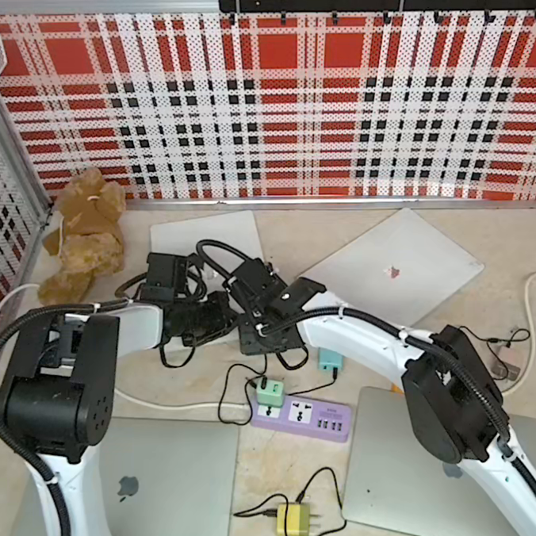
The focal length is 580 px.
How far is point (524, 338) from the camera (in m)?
1.01
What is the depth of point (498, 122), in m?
1.14
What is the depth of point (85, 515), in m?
0.60
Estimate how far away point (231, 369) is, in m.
0.93
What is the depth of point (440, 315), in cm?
105.1
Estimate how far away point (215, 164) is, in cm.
122.1
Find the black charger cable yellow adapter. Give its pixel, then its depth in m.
(295, 524), 0.806 m
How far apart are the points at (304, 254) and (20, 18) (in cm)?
63.6
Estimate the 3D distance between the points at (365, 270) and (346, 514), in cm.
46.2
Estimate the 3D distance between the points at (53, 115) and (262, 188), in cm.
43.8
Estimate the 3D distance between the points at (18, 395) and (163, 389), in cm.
43.5
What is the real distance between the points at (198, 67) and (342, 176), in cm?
39.7
